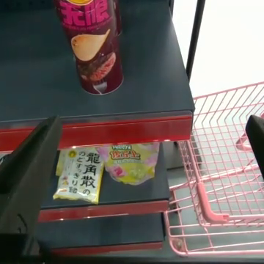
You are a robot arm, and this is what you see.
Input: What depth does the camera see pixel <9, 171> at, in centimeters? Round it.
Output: 8 cm.
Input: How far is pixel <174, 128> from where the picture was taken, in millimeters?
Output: 332 mm.
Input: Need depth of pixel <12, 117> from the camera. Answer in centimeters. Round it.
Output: 34 cm.
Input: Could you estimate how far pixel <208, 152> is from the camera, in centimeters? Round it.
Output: 126 cm.
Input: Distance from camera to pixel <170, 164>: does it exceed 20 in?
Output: Yes.
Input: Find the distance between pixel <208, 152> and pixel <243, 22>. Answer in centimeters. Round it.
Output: 145 cm.
